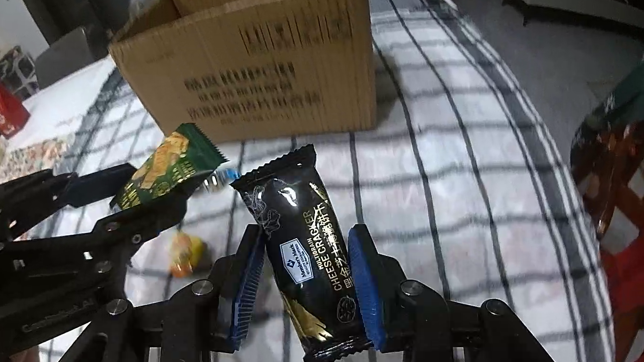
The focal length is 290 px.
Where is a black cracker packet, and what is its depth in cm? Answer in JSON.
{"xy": [284, 194], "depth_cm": 12.4}
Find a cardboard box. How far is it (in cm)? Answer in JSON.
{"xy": [263, 47], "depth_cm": 21.4}
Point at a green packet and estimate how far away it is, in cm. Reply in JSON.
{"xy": [186, 155], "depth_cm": 15.9}
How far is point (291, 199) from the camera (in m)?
0.123
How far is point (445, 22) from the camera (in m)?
0.394
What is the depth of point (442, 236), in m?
0.207
